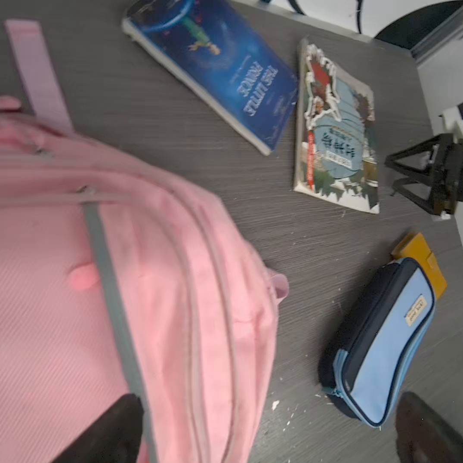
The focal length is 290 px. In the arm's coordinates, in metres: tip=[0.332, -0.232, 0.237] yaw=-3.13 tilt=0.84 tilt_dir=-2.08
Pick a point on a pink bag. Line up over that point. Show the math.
Pink bag: pixel (96, 287)
Where the gripper would land: (169, 363)
Offset right in the picture ≈ -0.052 m
Offset up in the picture ≈ 0.050 m
Picture right, in the arm's axes = (cos(yaw), sin(yaw)) = (cos(-3.13), sin(-3.13)) = (-1.000, -0.012)
Picture up, in the arm's axes = (-sin(yaw), cos(yaw)) = (0.012, -1.000)
Move = offset right * picture right + offset up * picture up = -0.052 * (-1.000, -0.012) + 0.050 * (0.012, -1.000) = (0.053, -0.049) m
New position = tip + move = (0.332, -0.232) + (0.053, -0.049) = (0.385, -0.281) m
Distance to move = sqrt(0.053^2 + (-0.049)^2) = 0.072 m
Lined up before moving (within 0.02 m)? 0.072 >= 0.02, so no
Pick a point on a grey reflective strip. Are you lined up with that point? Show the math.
Grey reflective strip: pixel (101, 255)
Where the gripper would land: (169, 363)
Offset right in the picture ≈ -0.051 m
Offset up in the picture ≈ 0.071 m
Picture right, in the arm's axes = (cos(yaw), sin(yaw)) = (cos(-3.13), sin(-3.13)) = (-1.000, -0.012)
Picture up, in the arm's axes = (-sin(yaw), cos(yaw)) = (0.012, -1.000)
Move = offset right * picture right + offset up * picture up = -0.051 * (-1.000, -0.012) + 0.071 * (0.012, -1.000) = (0.052, -0.070) m
New position = tip + move = (0.332, -0.232) + (0.052, -0.070) = (0.384, -0.302) m
Distance to move = sqrt(0.052^2 + (-0.070)^2) = 0.087 m
Lined up (within 0.02 m)? 0.087 >= 0.02, so no
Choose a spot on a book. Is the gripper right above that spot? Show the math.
Book: pixel (196, 36)
Where the gripper would land: (169, 363)
Offset right in the picture ≈ 0.020 m
Offset up in the picture ≈ 0.345 m
Picture right, in the arm's axes = (cos(yaw), sin(yaw)) = (cos(-3.13), sin(-3.13)) = (-1.000, -0.012)
Picture up, in the arm's axes = (-sin(yaw), cos(yaw)) = (0.012, -1.000)
Move = offset right * picture right + offset up * picture up = 0.020 * (-1.000, -0.012) + 0.345 * (0.012, -1.000) = (-0.016, -0.345) m
New position = tip + move = (0.332, -0.232) + (-0.016, -0.345) = (0.316, -0.577) m
Distance to move = sqrt((-0.016)^2 + (-0.345)^2) = 0.345 m
Lined up (within 0.02 m)? 0.345 >= 0.02, so no
